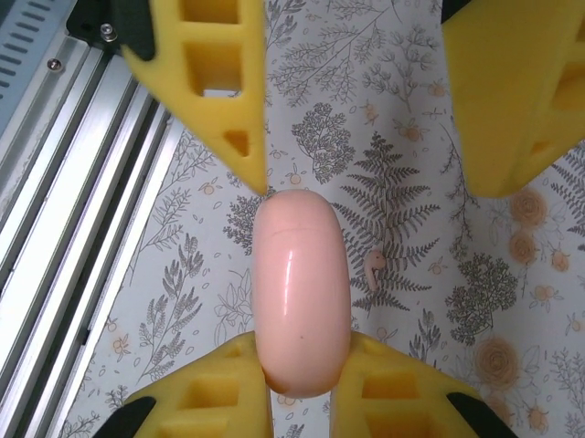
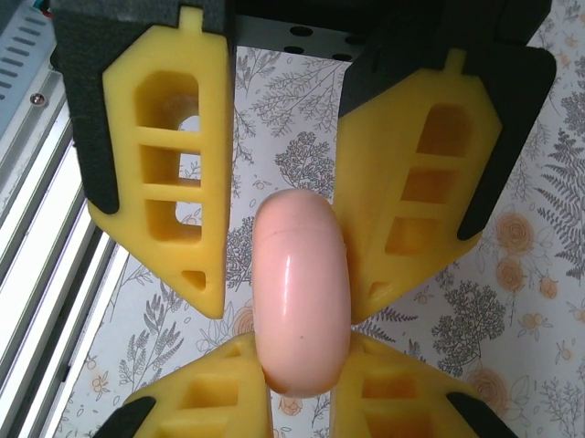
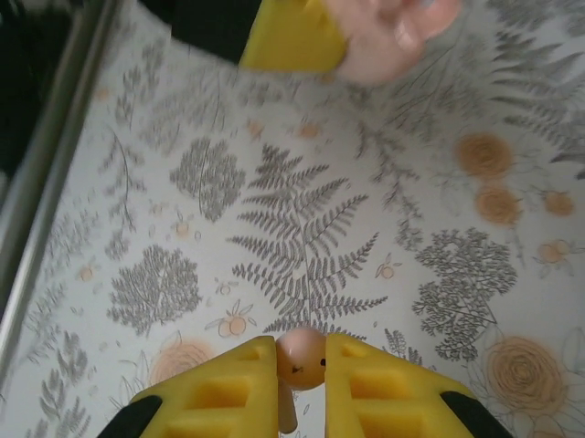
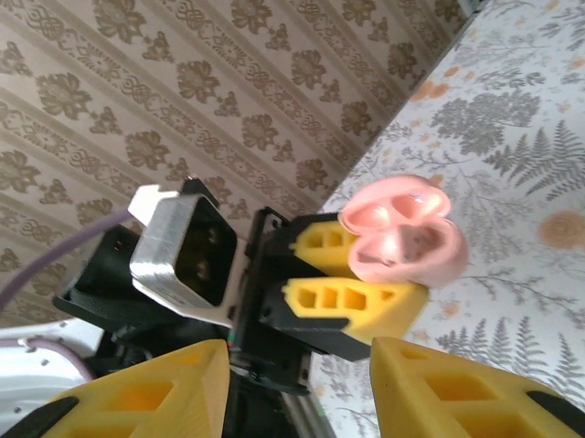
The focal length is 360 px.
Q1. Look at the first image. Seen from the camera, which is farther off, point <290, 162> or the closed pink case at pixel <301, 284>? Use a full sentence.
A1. As for point <290, 162> and the closed pink case at pixel <301, 284>, the farther away is point <290, 162>.

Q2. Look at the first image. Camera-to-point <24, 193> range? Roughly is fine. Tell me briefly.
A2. Point <24, 193> is at a depth of 27 cm.

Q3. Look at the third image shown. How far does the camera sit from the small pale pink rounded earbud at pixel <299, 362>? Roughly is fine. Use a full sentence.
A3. From the lens, the small pale pink rounded earbud at pixel <299, 362> is about 8 cm away.

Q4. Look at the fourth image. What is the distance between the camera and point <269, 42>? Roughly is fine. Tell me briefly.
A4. Point <269, 42> is at a depth of 60 cm.

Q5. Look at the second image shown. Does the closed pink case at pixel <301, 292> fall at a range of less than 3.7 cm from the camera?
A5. No

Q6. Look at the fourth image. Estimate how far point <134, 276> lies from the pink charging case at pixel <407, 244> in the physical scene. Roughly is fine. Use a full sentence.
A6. Going straight from the pink charging case at pixel <407, 244> to point <134, 276> covers 11 cm.

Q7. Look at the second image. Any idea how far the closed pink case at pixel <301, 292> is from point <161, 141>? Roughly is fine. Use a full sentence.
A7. Measured in 3D, the distance from the closed pink case at pixel <301, 292> to point <161, 141> is 4 cm.

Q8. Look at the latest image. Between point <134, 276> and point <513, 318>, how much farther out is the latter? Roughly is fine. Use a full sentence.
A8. Along the optical axis, point <513, 318> is offset behind point <134, 276> by 18 cm.

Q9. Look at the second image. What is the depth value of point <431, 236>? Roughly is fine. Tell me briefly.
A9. Point <431, 236> has a depth from the camera of 8 cm.

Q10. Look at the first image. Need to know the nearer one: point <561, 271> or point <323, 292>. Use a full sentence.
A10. In the comparison between point <561, 271> and point <323, 292>, the closer to the camera is point <323, 292>.

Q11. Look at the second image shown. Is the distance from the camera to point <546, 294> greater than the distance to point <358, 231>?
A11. Yes

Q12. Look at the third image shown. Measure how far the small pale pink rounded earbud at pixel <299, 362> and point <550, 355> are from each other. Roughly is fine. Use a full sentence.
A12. The direct distance between the small pale pink rounded earbud at pixel <299, 362> and point <550, 355> works out to 19 cm.

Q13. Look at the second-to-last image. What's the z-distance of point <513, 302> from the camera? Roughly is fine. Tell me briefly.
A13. Point <513, 302> appears at a camera distance of 21 cm.

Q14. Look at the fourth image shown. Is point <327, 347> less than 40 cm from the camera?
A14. Yes

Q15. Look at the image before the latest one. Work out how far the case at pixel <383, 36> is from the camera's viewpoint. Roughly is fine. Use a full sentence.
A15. The estimated depth of the case at pixel <383, 36> from the camera is 13 cm.

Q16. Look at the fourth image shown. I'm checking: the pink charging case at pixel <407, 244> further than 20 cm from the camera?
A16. No

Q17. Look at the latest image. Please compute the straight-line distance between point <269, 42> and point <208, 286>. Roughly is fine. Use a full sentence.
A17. In the real scene, point <269, 42> and point <208, 286> are separated by 55 cm, point to point.

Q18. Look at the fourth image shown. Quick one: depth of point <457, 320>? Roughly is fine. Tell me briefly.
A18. Along the camera's viewing axis, point <457, 320> is 37 cm out.

